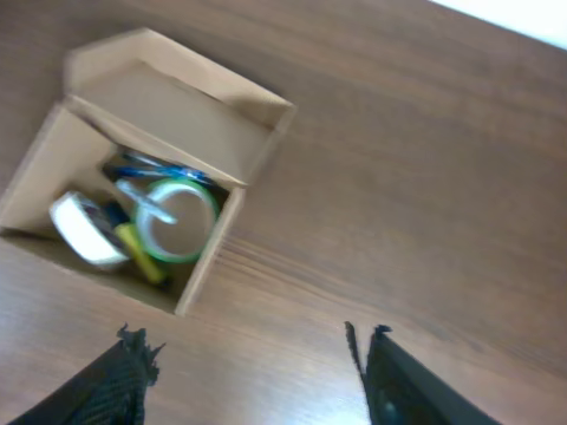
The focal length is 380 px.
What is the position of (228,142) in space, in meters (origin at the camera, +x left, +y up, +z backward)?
(0.060, 0.076, -0.412)

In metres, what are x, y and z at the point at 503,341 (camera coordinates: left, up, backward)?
(-0.271, -0.160, -0.490)

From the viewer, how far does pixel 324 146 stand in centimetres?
48.6

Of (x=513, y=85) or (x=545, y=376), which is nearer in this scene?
(x=545, y=376)

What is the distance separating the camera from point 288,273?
463mm

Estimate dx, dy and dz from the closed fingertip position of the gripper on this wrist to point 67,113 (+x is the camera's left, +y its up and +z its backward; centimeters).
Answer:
(20.4, 13.1, -26.4)

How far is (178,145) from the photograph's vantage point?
370 millimetres

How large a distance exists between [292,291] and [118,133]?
268 millimetres

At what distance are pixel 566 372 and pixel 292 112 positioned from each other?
18.47 inches

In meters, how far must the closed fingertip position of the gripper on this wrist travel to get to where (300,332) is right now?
0.380

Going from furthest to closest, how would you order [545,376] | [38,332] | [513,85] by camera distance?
1. [513,85]
2. [545,376]
3. [38,332]

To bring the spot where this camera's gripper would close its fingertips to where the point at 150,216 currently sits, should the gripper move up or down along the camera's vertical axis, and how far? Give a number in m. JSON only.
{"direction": "up", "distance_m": 0.030}

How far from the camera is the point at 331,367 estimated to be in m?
0.459

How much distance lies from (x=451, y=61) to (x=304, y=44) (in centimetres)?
19.9

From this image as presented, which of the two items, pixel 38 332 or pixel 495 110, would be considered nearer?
pixel 38 332

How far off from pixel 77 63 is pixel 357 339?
0.425 m

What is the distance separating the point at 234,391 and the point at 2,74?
1.551 ft

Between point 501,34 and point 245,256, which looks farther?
point 501,34

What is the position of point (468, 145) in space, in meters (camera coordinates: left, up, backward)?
(-0.238, 0.086, -0.511)

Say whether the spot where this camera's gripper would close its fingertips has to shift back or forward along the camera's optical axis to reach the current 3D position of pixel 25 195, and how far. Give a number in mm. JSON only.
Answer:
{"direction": "forward", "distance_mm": 255}

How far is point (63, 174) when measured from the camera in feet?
1.280

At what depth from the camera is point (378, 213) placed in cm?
48.6

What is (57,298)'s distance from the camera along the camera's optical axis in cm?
42.5

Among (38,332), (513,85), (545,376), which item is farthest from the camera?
(513,85)

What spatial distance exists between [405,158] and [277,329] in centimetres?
26.7

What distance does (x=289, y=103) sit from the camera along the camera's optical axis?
0.466 m

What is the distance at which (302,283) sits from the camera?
1.524 ft
